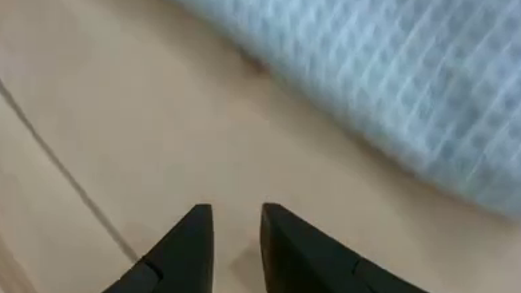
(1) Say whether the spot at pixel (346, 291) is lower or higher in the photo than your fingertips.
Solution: lower
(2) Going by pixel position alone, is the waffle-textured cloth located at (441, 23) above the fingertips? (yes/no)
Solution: yes
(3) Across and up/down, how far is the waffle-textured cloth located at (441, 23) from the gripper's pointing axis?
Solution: right 6.7 cm, up 4.6 cm
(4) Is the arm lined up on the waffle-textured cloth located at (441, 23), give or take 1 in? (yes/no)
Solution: no
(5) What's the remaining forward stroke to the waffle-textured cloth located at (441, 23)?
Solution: 5.0 cm
